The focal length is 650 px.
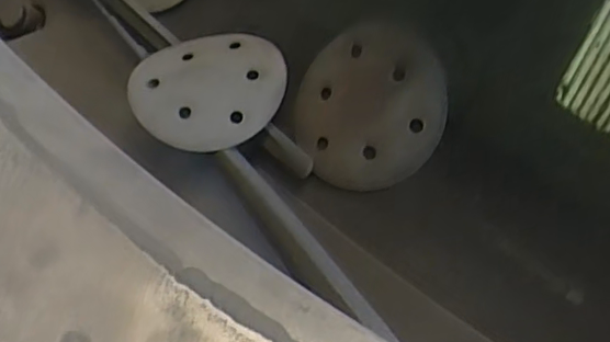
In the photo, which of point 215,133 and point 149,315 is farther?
point 215,133

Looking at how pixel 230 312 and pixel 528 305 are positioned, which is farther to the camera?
pixel 528 305

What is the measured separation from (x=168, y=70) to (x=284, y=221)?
159 mm

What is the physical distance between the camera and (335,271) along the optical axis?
1.491 feet

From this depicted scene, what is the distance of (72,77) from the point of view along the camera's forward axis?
62.2 cm

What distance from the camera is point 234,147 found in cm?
48.8

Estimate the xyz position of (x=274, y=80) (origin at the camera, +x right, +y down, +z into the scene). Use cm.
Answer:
(-2.4, -7.1, 50.4)

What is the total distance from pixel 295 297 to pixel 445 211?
0.425 ft

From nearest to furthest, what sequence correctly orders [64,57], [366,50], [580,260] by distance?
[580,260] → [366,50] → [64,57]

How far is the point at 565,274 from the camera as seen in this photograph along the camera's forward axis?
0.435 metres

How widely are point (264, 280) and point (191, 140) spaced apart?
0.130 metres

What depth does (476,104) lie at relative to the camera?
0.461 meters

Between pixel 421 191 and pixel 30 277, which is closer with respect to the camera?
pixel 30 277

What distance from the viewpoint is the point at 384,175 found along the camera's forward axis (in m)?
0.479

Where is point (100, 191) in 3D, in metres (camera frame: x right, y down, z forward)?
(-0.139, 0.014, 0.439)

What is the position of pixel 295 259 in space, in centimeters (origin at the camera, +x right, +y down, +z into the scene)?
(-0.7, 6.2, 45.6)

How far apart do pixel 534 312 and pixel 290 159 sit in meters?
0.206

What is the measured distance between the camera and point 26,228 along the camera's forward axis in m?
0.422

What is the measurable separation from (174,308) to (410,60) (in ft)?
0.779

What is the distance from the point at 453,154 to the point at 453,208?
40 mm

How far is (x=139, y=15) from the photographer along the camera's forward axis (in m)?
0.572

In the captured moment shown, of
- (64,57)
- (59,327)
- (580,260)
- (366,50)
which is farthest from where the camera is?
(64,57)

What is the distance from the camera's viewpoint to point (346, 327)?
0.397m
